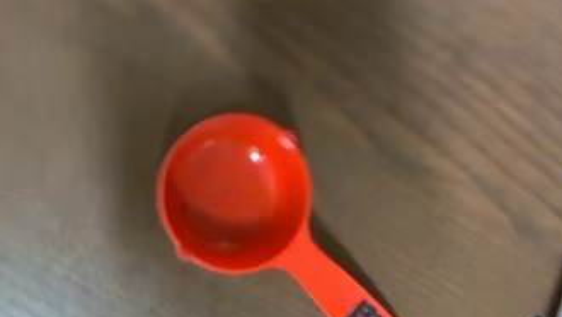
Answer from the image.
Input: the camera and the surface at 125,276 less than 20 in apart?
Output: Yes.
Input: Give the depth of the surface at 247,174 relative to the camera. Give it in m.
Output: 0.257 m.
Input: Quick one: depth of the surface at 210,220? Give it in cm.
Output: 25.2 cm.
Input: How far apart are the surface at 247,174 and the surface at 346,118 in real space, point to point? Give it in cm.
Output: 6.1 cm.
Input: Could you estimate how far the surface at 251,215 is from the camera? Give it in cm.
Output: 25.7 cm.
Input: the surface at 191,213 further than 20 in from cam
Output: No.
